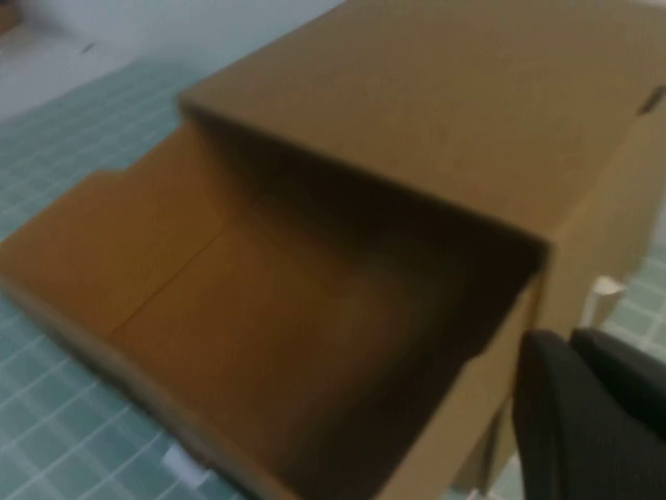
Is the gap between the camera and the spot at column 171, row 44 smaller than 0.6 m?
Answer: no
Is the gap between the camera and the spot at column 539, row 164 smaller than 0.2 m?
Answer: no
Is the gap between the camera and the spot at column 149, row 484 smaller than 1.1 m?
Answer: yes
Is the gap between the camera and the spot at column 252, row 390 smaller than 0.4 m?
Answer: no
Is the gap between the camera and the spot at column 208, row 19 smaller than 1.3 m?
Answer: yes
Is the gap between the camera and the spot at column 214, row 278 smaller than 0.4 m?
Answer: no
